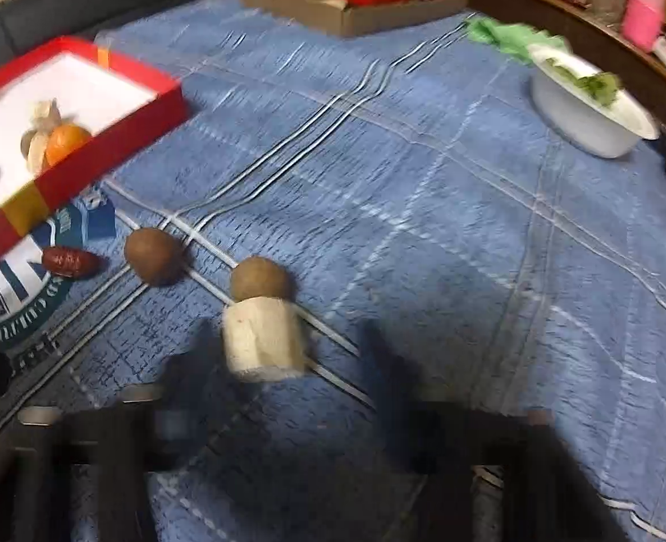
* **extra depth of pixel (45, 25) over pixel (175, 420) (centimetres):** 48
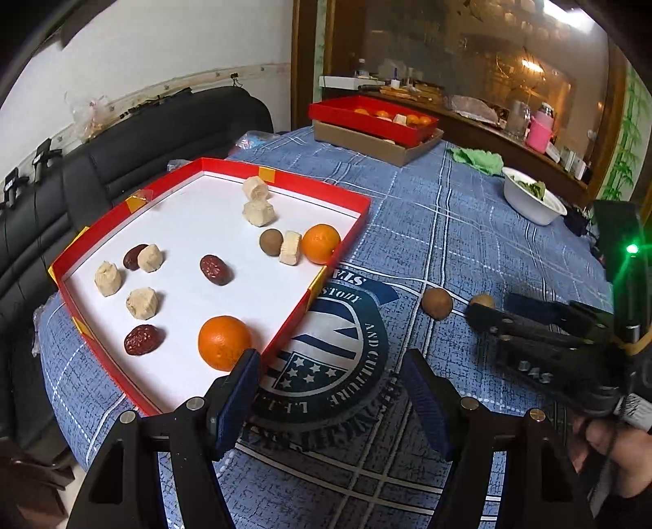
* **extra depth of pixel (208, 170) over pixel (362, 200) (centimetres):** 6
